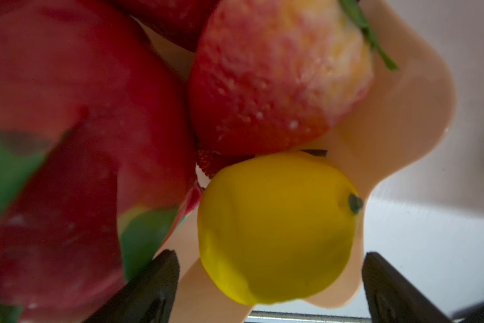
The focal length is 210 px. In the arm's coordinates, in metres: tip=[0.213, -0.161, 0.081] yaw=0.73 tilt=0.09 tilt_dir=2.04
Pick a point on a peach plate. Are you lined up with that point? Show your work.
Peach plate: at (409, 104)
Where the gripper would land: (270, 263)
Offset right in the picture ≈ 0.051 m
Offset up in the picture ≈ 0.067 m
Picture right, in the arm's axes = (cos(yaw), sin(yaw)) = (cos(0.73), sin(0.73)) = (0.745, 0.667)
Picture up, in the arm's axes = (-sin(yaw), cos(yaw)) = (-0.667, 0.745)
Move = offset right · picture right + offset up · picture up = 0.051 · (0.745, 0.667) + 0.067 · (-0.667, 0.745) = (-0.007, 0.084) m
New position = tip + move = (0.213, -0.161) + (-0.007, 0.084) = (0.206, -0.077) m
Length of the move = √((-0.007)² + 0.084²) = 0.084 m
Lined up (within 0.02 m)? 0.084 ≥ 0.02, so no
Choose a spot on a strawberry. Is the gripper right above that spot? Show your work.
Strawberry: at (280, 54)
Where the gripper would land: (270, 263)
Offset right in the picture ≈ 0.003 m
Offset up in the picture ≈ 0.083 m
Picture right, in the arm's axes = (cos(yaw), sin(yaw)) = (cos(0.73), sin(0.73)) = (0.745, 0.667)
Picture up, in the arm's axes = (-sin(yaw), cos(yaw)) = (-0.667, 0.745)
Move = offset right · picture right + offset up · picture up = 0.003 · (0.745, 0.667) + 0.083 · (-0.667, 0.745) = (-0.053, 0.064) m
New position = tip + move = (0.213, -0.161) + (-0.053, 0.064) = (0.160, -0.097) m
Length of the move = √((-0.053)² + 0.064²) = 0.083 m
Lined up (within 0.02 m)? 0.083 ≥ 0.02, so no
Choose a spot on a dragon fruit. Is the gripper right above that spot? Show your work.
Dragon fruit: at (52, 120)
Where the gripper would land: (270, 263)
Offset right in the picture ≈ -0.054 m
Offset up in the picture ≈ 0.069 m
Picture right, in the arm's axes = (cos(yaw), sin(yaw)) = (cos(0.73), sin(0.73)) = (0.745, 0.667)
Picture up, in the arm's axes = (-sin(yaw), cos(yaw)) = (-0.667, 0.745)
Move = offset right · picture right + offset up · picture up = -0.054 · (0.745, 0.667) + 0.069 · (-0.667, 0.745) = (-0.086, 0.015) m
New position = tip + move = (0.213, -0.161) + (-0.086, 0.015) = (0.127, -0.146) m
Length of the move = √((-0.086)² + 0.015²) = 0.087 m
Lined up (within 0.02 m)? 0.087 ≥ 0.02, so no
